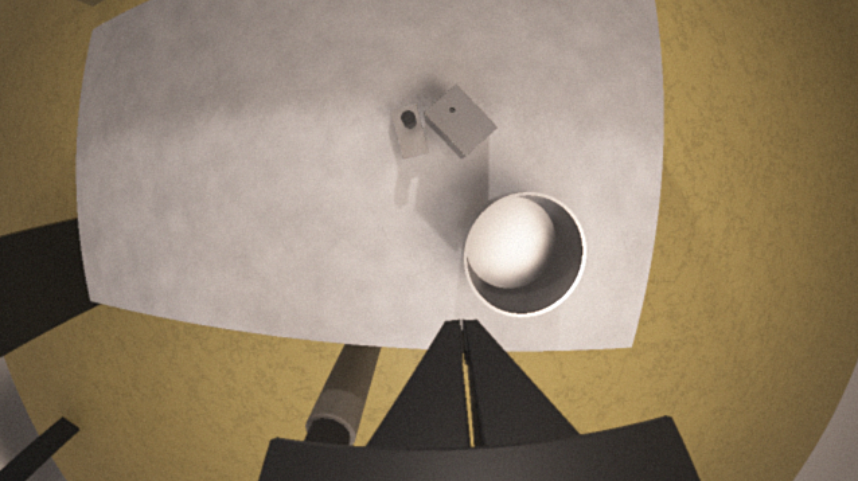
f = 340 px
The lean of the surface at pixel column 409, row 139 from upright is 90 degrees.
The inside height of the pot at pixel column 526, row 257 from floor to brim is 7.9 centimetres.
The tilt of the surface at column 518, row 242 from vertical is 90 degrees.
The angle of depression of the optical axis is 80 degrees.
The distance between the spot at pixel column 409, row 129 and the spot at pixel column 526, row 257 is 23.0 centimetres.
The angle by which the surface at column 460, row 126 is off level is 0 degrees.
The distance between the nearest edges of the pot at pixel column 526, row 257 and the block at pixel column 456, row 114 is 5.9 centimetres.
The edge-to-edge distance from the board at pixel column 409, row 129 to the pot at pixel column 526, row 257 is 9.4 centimetres.
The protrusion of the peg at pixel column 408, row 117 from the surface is 3.6 centimetres.
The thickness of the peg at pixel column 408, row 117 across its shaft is 1.7 centimetres.
